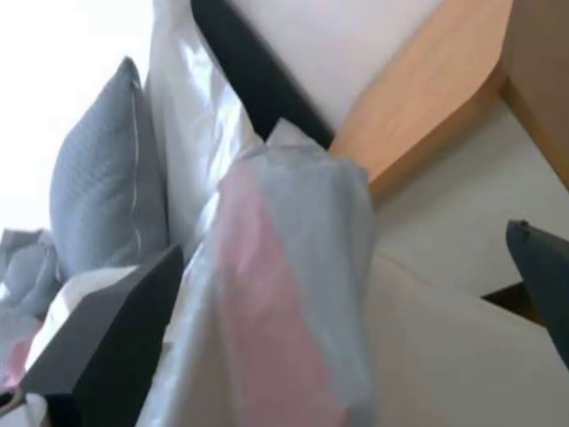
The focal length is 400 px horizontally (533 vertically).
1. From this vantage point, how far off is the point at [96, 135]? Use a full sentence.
Along the camera's viewing axis, the point at [96, 135] is 717 millimetres out.
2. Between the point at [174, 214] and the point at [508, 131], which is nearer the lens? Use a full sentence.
Between the point at [508, 131] and the point at [174, 214], the one closer to the camera is the point at [508, 131].
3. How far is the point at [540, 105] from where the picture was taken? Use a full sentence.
The photo places the point at [540, 105] at a depth of 308 millimetres.
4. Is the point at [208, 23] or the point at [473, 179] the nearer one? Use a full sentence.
Looking at the point at [208, 23] and the point at [473, 179], the camera sits closer to the point at [473, 179].
